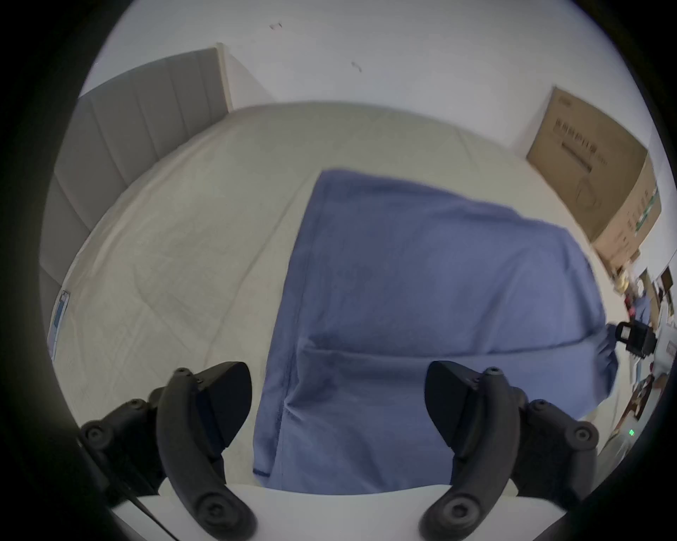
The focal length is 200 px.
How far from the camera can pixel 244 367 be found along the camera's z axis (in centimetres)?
9.1

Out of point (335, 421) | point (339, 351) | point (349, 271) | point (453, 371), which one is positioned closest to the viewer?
point (453, 371)

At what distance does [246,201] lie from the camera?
0.244 meters

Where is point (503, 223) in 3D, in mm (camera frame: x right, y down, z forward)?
(260, -76, 241)

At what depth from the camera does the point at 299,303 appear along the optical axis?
174 millimetres

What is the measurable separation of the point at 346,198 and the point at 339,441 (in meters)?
0.261

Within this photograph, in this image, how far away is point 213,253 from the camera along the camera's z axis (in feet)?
0.649

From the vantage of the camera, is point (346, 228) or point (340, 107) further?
point (340, 107)

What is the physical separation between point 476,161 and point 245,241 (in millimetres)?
558

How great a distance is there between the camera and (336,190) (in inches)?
10.25

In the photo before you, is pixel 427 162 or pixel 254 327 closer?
pixel 254 327

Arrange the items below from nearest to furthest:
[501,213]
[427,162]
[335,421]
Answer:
[335,421] → [501,213] → [427,162]

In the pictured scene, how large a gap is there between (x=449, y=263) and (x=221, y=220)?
0.929ft

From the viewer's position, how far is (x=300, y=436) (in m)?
0.111

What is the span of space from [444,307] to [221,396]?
19.1cm

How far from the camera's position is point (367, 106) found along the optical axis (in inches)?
24.21

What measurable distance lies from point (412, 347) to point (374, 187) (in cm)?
21.6

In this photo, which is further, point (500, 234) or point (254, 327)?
point (500, 234)

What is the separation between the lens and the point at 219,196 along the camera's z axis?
25.3 centimetres

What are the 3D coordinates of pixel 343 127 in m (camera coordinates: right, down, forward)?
(0.012, -0.363, 0.421)

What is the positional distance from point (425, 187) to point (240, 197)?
27.4 cm

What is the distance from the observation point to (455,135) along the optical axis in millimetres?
505

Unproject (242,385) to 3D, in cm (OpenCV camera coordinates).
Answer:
(-4.9, 5.8, 8.3)
